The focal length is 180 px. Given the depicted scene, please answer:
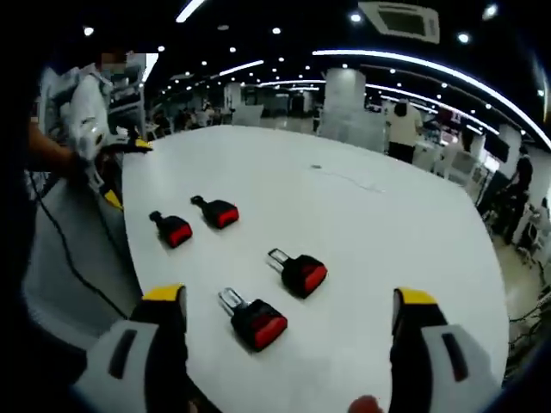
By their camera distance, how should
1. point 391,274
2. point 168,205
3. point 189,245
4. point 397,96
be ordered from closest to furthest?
point 391,274
point 189,245
point 168,205
point 397,96

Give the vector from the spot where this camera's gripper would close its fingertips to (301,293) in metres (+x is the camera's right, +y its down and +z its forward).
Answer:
(0.021, 0.041, 0.084)

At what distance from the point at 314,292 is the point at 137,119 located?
2.34m

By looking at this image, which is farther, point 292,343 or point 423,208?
point 423,208

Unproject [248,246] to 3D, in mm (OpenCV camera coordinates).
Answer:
(-54, 57, 288)

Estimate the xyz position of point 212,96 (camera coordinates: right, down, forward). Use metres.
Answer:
(-2.450, -4.029, 5.165)

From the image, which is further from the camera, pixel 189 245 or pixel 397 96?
pixel 397 96

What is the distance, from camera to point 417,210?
16.11 inches

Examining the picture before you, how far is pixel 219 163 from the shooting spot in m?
0.63

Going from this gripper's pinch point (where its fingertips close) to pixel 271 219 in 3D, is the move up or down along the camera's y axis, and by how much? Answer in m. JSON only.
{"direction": "up", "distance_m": 0.045}

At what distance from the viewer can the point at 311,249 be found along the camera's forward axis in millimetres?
286

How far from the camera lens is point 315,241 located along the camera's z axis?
0.30 metres

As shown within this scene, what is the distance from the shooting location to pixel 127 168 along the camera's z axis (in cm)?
65.7

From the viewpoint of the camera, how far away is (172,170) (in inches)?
22.78

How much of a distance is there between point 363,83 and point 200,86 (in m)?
5.40

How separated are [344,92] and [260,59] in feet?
9.54

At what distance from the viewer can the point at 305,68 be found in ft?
15.20

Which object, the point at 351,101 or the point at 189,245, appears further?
the point at 351,101

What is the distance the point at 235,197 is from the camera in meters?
0.42

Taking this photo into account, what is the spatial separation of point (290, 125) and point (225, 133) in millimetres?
4471

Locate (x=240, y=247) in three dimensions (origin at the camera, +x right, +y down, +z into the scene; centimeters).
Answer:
(-6.7, 5.8, 28.6)

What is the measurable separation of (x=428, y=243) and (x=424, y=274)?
0.342ft

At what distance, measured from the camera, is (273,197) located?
0.42 metres

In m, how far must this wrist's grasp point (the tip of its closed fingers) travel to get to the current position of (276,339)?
0.09

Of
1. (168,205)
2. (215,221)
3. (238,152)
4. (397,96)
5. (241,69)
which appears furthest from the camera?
(241,69)

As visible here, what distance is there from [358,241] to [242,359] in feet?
0.86

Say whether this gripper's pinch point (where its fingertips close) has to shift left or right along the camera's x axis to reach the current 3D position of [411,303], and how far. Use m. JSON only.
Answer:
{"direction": "right", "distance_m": 0.053}
